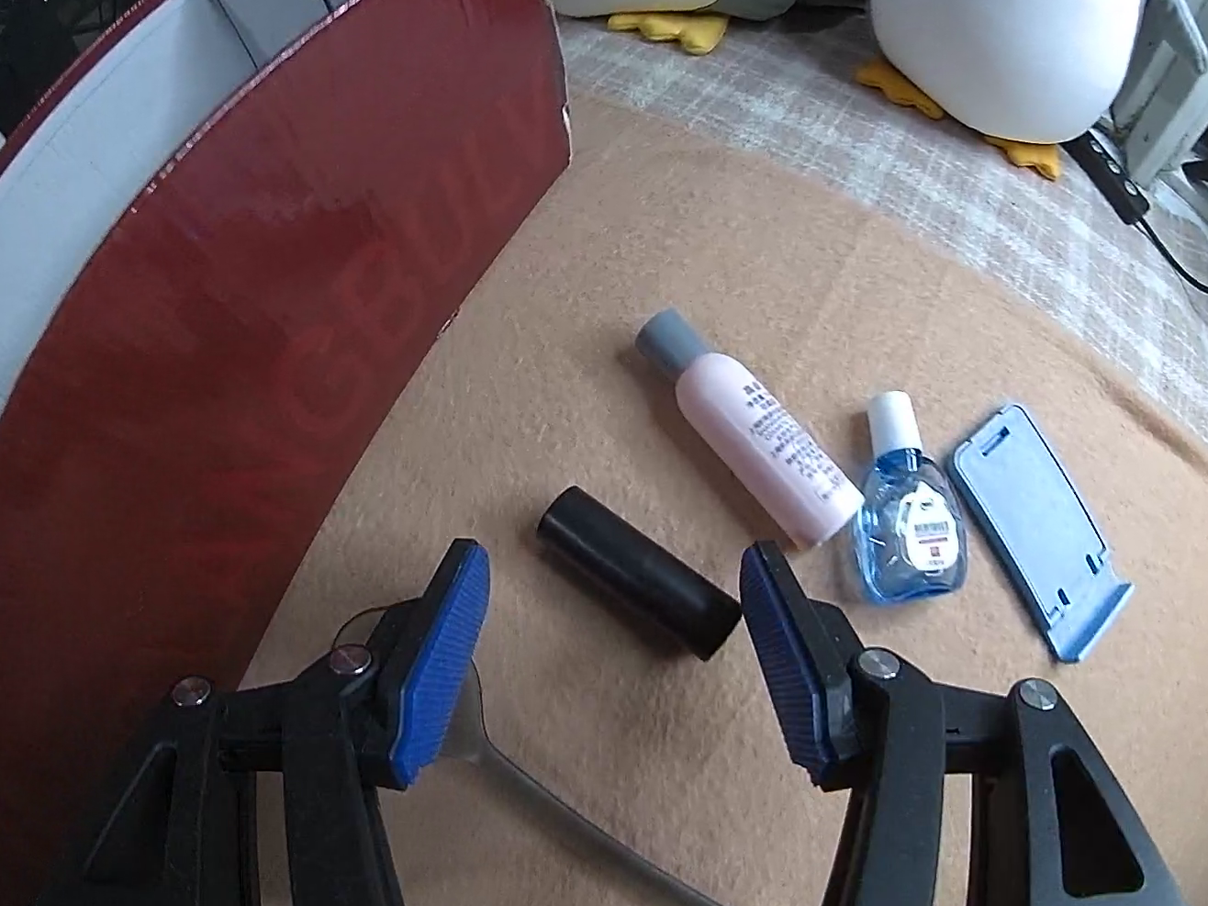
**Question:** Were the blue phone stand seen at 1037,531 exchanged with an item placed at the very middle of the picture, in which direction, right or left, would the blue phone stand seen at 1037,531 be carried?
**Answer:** left

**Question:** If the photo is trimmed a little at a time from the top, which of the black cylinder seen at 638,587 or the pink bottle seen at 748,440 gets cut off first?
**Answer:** the pink bottle

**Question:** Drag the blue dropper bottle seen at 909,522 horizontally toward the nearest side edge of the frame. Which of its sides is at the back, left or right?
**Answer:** left

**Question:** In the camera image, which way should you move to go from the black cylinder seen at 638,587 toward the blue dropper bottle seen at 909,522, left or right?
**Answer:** right

